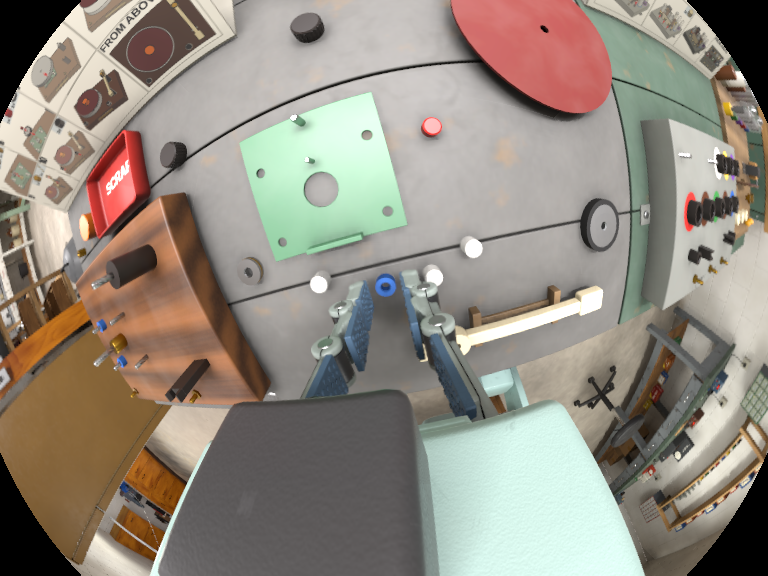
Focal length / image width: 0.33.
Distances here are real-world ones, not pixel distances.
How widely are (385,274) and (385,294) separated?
0.053ft

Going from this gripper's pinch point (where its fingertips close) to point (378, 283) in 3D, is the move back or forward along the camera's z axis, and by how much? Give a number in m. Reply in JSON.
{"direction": "forward", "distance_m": 0.024}

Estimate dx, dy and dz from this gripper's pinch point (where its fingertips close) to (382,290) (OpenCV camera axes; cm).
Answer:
(-0.3, -0.8, 2.7)

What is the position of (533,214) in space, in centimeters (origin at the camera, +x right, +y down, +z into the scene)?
(12.6, -6.2, 18.1)

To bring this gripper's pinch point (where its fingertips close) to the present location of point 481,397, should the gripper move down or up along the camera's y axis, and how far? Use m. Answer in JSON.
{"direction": "down", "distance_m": 0.027}

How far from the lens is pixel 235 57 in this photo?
12.5cm

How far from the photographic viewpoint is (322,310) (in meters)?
0.218

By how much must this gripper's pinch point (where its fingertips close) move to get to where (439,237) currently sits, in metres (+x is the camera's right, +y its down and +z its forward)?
(0.042, -0.050, 0.019)

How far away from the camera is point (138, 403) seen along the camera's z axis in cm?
84.3

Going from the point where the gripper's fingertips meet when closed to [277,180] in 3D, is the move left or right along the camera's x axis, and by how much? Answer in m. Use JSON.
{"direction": "left", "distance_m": 0.084}

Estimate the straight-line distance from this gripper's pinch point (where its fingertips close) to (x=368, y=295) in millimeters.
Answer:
17

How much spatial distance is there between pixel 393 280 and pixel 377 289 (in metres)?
0.014

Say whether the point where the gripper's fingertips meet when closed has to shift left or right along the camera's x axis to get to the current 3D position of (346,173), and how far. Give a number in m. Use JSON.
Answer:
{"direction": "left", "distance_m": 0.029}

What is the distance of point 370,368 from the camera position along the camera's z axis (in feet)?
0.798

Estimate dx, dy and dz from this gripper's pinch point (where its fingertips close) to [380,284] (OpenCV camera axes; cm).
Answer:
(-0.4, -1.3, 2.5)

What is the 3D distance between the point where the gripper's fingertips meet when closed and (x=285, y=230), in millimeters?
99

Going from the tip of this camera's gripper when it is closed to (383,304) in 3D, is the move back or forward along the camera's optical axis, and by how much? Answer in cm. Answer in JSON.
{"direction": "forward", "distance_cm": 4.3}

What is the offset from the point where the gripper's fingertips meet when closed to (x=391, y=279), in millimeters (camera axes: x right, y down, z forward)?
(4, -17, 23)

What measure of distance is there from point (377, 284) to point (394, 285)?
0.044 ft

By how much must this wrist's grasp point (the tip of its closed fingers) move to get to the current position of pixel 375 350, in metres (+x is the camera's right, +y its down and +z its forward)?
(-0.010, 0.049, 0.062)
